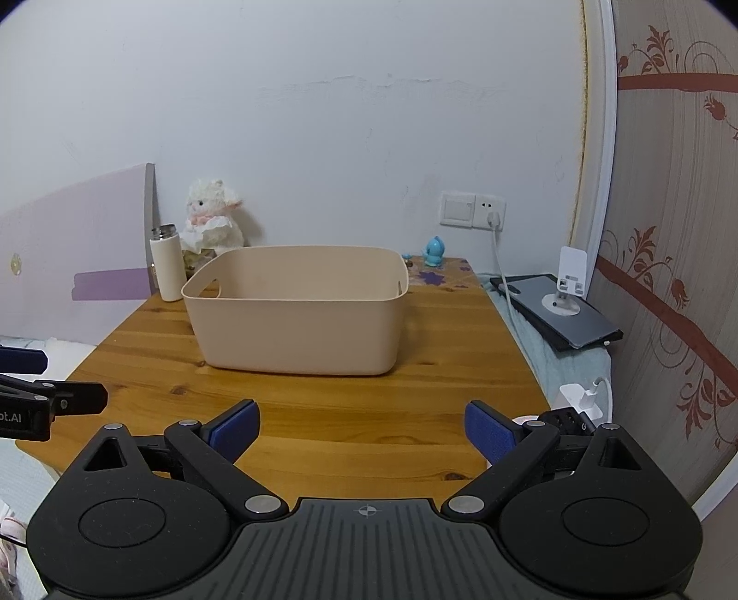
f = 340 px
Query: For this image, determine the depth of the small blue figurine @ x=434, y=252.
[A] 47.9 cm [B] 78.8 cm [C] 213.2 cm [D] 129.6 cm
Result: B
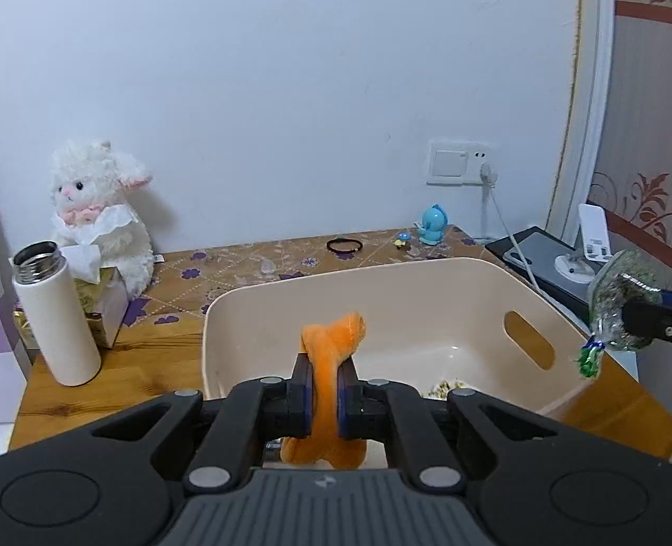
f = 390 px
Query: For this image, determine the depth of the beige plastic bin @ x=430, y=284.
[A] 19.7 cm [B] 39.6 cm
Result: B
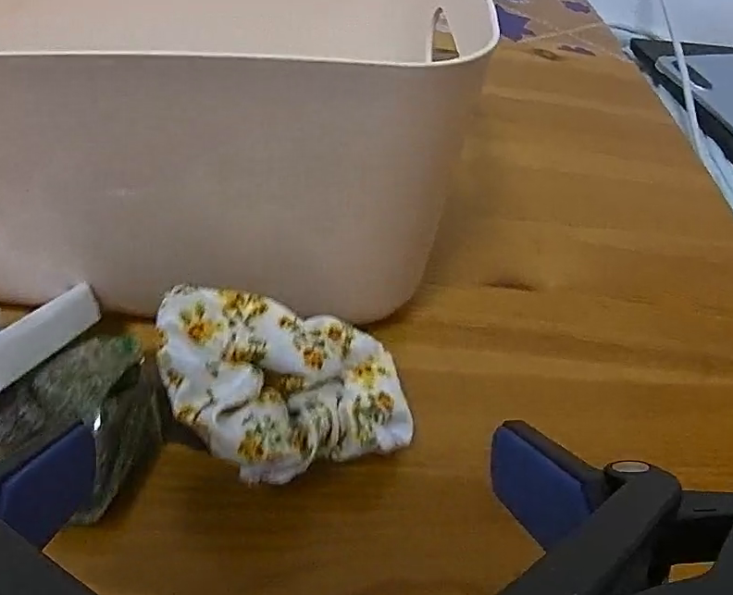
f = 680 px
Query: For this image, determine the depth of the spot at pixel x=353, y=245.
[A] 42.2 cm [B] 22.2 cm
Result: B
